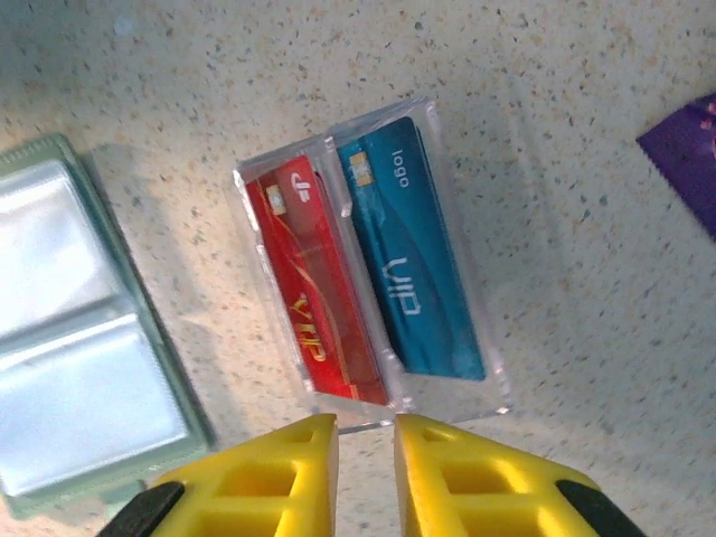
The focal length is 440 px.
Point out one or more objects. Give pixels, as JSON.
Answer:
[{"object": "clear tray", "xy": [448, 397]}]

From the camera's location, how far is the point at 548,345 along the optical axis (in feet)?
0.66

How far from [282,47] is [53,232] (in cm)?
12.6

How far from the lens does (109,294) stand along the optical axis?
0.19 m

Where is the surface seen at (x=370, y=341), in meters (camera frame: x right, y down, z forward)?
(0.004, 0.024, 0.153)

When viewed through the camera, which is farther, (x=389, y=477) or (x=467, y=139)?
(x=389, y=477)

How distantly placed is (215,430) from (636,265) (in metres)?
0.21

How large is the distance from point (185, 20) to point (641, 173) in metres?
0.21

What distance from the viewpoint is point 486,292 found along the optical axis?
199mm

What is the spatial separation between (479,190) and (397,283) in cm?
6.7

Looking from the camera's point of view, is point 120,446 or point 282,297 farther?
point 120,446

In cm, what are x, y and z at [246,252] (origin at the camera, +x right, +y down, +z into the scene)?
(-5.1, -0.9, 19.6)

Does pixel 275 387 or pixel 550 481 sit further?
pixel 275 387

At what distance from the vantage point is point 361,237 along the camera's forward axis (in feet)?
0.51

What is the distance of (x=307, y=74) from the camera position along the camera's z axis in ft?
0.61

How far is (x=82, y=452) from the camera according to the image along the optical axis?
0.671ft

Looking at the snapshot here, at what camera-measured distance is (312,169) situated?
0.14 m

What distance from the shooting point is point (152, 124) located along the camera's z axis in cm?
18.8
